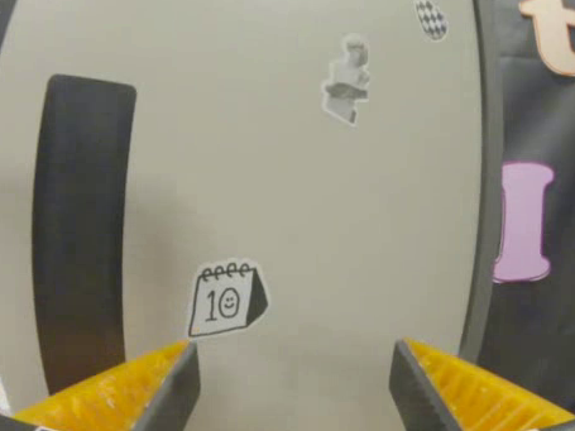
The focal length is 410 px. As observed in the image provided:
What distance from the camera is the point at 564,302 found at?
82.7 cm

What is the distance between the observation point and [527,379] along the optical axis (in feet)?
2.804

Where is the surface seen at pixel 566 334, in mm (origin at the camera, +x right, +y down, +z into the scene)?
(695, 350, 827)

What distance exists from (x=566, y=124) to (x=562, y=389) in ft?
2.592

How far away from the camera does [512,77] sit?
0.837 m

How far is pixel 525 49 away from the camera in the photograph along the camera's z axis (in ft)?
2.705

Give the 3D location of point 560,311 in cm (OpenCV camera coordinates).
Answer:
(66.4, 27.7, 83.0)

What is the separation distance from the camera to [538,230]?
0.836m

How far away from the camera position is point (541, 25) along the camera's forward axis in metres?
0.808

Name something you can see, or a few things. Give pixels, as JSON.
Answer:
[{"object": "pale grey shoe cabinet door", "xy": [254, 172]}, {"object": "tall black handle strip", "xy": [82, 214]}]

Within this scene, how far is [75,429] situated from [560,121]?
106.6cm

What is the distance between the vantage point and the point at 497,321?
34.12 inches

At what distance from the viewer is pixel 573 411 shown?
0.823 meters
